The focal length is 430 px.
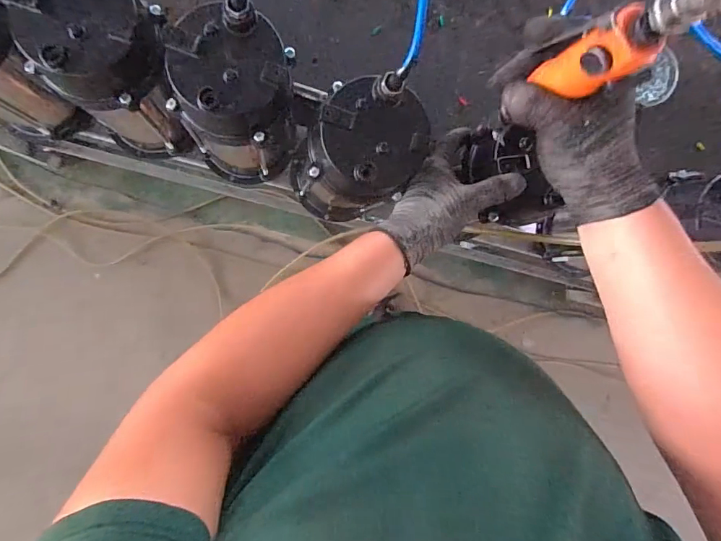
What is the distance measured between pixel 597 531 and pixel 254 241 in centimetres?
129.1

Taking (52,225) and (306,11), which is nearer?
(306,11)

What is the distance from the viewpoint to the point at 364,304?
419 millimetres

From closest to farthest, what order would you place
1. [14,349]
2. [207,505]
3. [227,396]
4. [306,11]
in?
1. [207,505]
2. [227,396]
3. [306,11]
4. [14,349]

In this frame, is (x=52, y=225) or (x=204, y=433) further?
(x=52, y=225)

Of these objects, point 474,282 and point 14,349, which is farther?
point 474,282

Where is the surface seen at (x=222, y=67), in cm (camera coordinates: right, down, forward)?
(-12.9, -18.9, 38.2)

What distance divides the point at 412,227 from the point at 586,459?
0.765 feet

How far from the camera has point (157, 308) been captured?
1.394 metres

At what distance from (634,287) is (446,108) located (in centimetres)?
44.8

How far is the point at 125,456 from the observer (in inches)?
10.55

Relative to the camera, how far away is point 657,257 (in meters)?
0.354

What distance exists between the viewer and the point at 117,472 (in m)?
0.257

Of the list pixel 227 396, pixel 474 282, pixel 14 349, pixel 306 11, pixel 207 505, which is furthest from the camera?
pixel 474 282

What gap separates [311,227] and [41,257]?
2.771 feet

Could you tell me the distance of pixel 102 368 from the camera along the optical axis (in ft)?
4.410

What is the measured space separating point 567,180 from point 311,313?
0.802ft

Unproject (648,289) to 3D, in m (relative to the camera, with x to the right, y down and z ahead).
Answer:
(0.222, 0.014, 0.354)

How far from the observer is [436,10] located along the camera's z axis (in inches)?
27.65

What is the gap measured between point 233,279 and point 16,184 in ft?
2.468

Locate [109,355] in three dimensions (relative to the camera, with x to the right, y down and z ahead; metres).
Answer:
(-0.831, 0.281, 1.354)

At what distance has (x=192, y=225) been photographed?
1394 millimetres

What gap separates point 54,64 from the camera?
14.05 inches
